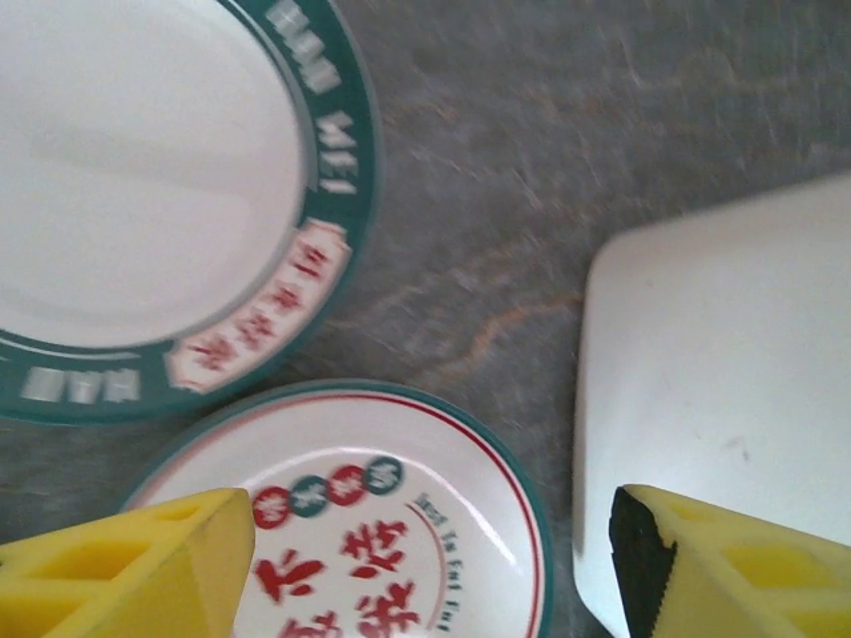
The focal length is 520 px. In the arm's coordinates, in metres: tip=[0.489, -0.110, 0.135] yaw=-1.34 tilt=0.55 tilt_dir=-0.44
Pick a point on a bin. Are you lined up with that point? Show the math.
Bin: at (731, 412)
Going straight down, the gripper lands at: (326, 409)
Gap right in the image ≈ 0.108 m
Gap up in the image ≈ 0.004 m
Image right, in the arm's axes = (cos(yaw), sin(yaw)) = (cos(-1.34), sin(-1.34)) = (0.229, -0.973)
Image up, in the arm's axes = (-sin(yaw), cos(yaw)) = (0.973, 0.229)
Move = gap right × image right + gap up × image up = 0.108 × (0.229, -0.973) + 0.004 × (0.973, 0.229) = (0.029, -0.104) m
Goal = tip + move = (0.489, -0.110) + (0.029, -0.104) = (0.518, -0.214) m
Distance to move = √(0.029² + (-0.104)²) = 0.108 m
Lined up (within 0.02 m)? 0.108 ≥ 0.02, so no
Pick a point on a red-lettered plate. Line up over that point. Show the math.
Red-lettered plate: at (379, 532)
Going straight down, the gripper lands at: (326, 409)
Gap right in the image ≈ 0.021 m
Gap up in the image ≈ -0.053 m
Image right, in the arm's axes = (cos(yaw), sin(yaw)) = (cos(-1.34), sin(-1.34)) = (0.229, -0.973)
Image up, in the arm's axes = (-sin(yaw), cos(yaw)) = (0.973, 0.229)
Move = gap right × image right + gap up × image up = 0.021 × (0.229, -0.973) + (-0.053) × (0.973, 0.229) = (-0.047, -0.033) m
Goal = tip + move = (0.489, -0.110) + (-0.047, -0.033) = (0.442, -0.143) m
Distance to move = √((-0.047)² + (-0.033)²) = 0.057 m
Lined up before the move (within 0.02 m)? 0.057 ≥ 0.02, so no
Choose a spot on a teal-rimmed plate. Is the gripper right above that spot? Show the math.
Teal-rimmed plate: at (146, 173)
Going straight down, the gripper lands at: (326, 409)
Gap right in the image ≈ -0.059 m
Gap up in the image ≈ 0.086 m
Image right, in the arm's axes = (cos(yaw), sin(yaw)) = (cos(-1.34), sin(-1.34)) = (0.229, -0.973)
Image up, in the arm's axes = (-sin(yaw), cos(yaw)) = (0.973, 0.229)
Move = gap right × image right + gap up × image up = -0.059 × (0.229, -0.973) + 0.086 × (0.973, 0.229) = (0.070, 0.077) m
Goal = tip + move = (0.489, -0.110) + (0.070, 0.077) = (0.559, -0.033) m
Distance to move = √(0.070² + 0.077²) = 0.104 m
Lined up (within 0.02 m)? 0.104 ≥ 0.02, so no
